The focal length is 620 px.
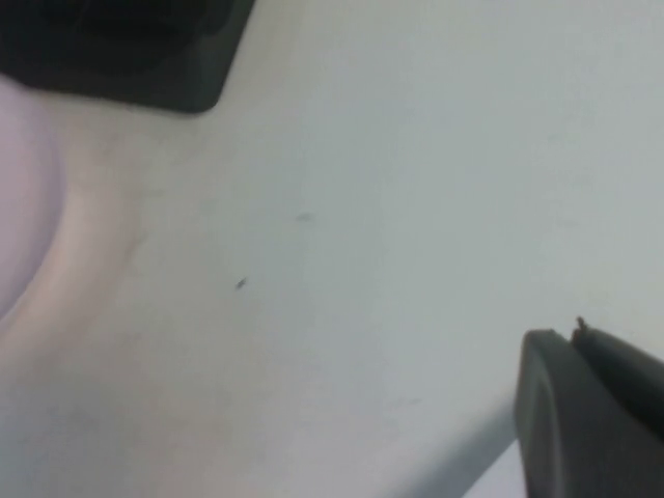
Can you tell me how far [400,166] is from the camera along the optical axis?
1.171 feet

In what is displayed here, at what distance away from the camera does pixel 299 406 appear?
28.7 centimetres

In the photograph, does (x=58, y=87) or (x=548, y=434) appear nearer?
(x=548, y=434)

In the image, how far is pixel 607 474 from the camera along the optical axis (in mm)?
68

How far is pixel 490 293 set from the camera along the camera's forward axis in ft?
1.04

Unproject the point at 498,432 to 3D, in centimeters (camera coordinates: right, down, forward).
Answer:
(7.8, 7.8, 28.0)

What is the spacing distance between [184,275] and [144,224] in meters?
0.04

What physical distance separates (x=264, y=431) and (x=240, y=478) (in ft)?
0.07

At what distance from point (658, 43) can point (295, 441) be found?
0.34m

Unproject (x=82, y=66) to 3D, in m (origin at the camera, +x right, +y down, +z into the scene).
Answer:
(-0.133, -0.104, 0.348)

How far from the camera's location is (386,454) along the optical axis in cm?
27.5

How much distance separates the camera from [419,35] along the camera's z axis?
407 mm

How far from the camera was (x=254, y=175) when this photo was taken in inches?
13.91

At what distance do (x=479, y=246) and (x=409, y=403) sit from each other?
0.312 ft

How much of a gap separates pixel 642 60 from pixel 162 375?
344 mm

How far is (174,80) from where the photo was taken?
342 mm

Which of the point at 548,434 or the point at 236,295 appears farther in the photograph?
the point at 236,295

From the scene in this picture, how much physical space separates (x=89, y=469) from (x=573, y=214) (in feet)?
0.89

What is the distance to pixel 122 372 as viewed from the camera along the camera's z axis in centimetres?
29.4

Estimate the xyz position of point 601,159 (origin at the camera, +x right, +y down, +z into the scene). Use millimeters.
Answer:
(158, -55, 360)

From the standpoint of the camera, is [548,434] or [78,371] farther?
[78,371]
